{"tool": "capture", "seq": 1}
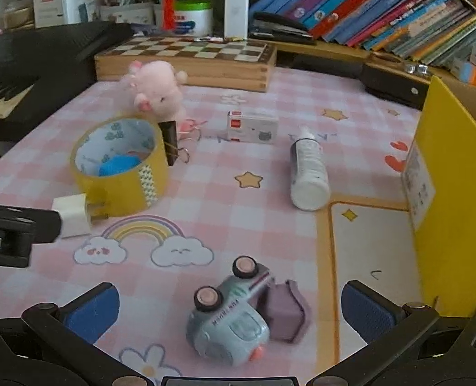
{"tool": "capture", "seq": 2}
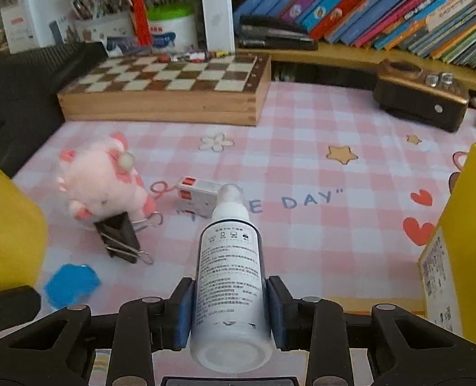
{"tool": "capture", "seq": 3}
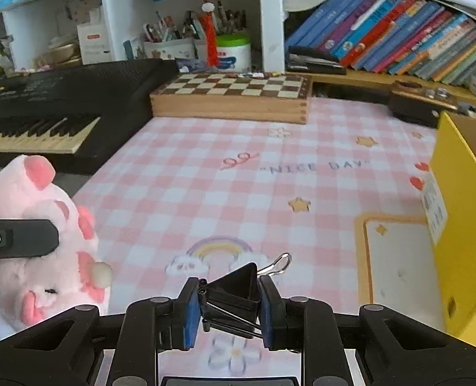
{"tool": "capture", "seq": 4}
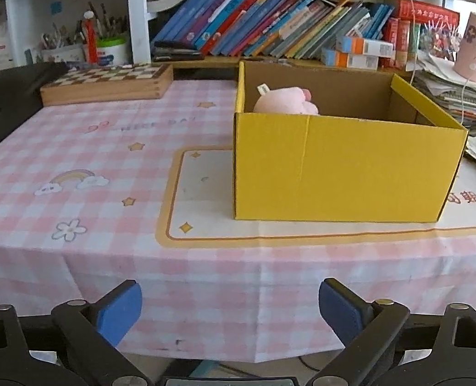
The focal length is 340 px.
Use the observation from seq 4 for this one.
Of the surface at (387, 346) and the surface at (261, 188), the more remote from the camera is the surface at (261, 188).
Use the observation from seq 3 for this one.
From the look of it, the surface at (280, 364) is 23.6 cm from the camera.
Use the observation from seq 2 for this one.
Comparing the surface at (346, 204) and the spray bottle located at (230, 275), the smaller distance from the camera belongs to the spray bottle located at (230, 275).
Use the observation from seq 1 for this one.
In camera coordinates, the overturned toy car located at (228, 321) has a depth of 16.3 cm.
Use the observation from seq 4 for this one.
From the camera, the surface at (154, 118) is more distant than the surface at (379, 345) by 53.0 cm.
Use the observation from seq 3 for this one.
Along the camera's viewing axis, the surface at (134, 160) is 49.9 cm out.
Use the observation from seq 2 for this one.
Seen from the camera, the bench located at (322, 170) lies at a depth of 34.5 cm.
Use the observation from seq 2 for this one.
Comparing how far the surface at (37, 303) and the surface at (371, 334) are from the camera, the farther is the surface at (37, 303).
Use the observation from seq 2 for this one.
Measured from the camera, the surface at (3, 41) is 68.9 cm away.
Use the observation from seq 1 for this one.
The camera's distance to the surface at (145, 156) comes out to 33.6 cm.
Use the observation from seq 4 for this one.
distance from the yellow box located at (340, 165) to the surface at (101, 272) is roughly 25.9 cm
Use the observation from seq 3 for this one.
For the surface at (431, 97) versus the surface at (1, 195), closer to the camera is the surface at (1, 195).
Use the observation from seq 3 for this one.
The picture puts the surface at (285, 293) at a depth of 29.2 cm.
